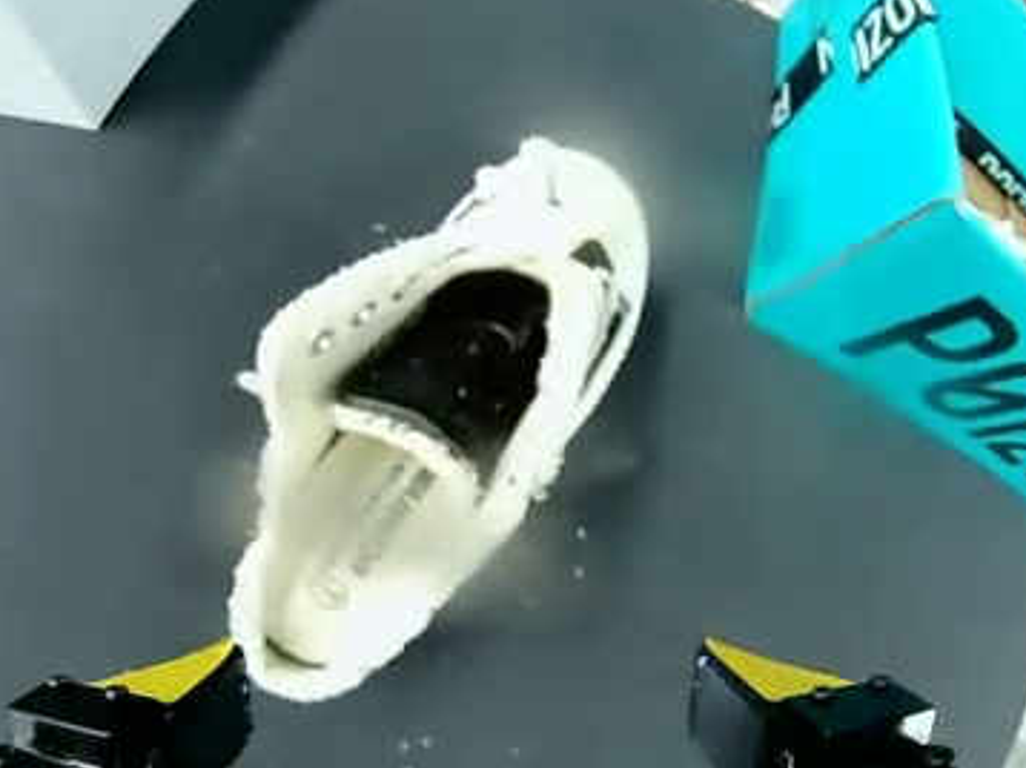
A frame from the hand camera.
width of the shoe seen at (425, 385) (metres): 0.093
